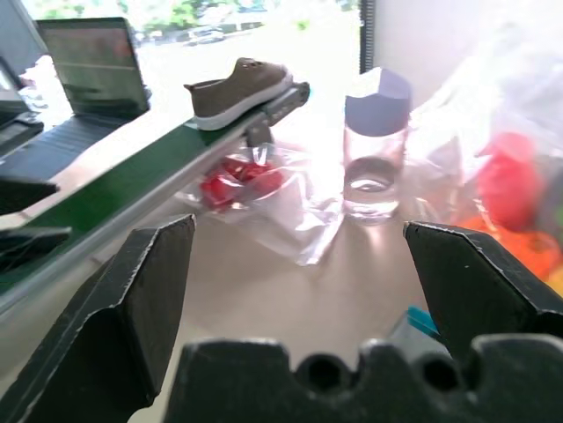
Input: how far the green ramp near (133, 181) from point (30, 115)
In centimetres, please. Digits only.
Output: 69.9
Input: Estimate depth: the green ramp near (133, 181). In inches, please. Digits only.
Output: 15.3
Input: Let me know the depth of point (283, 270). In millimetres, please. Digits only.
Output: 353
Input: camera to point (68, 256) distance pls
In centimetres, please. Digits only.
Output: 31.8
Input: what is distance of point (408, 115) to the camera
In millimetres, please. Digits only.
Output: 310
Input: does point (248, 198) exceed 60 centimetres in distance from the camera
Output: Nope.
